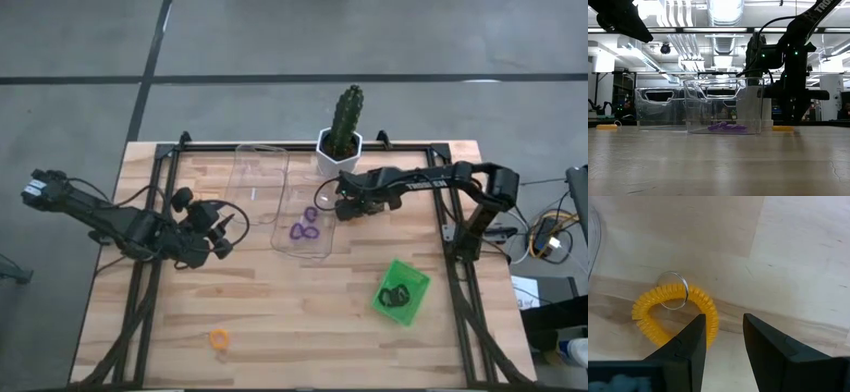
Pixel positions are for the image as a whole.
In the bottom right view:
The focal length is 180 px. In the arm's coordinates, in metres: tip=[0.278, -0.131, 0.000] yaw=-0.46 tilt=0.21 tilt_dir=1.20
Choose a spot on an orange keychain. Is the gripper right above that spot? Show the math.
Orange keychain: pixel (674, 313)
Going straight down, the gripper lands at: (727, 316)
Error right in the picture ≈ -0.036 m
Error up in the picture ≈ 0.002 m
Picture right, in the arm's axes = (cos(yaw), sin(yaw)) = (cos(-0.46), sin(-0.46)) = (0.896, -0.444)
Picture up, in the arm's axes = (-sin(yaw), cos(yaw)) = (0.444, 0.896)
Move = error right × picture right + error up × picture up = -0.036 × (0.896, -0.444) + 0.002 × (0.444, 0.896) = (-0.031, 0.018) m
New position = tip + move = (0.278, -0.131) + (-0.031, 0.018) = (0.247, -0.113) m
Distance to move = √((-0.031)² + 0.018²) = 0.036 m
Lined up (within 0.02 m)? 0.036 ≥ 0.02, so no
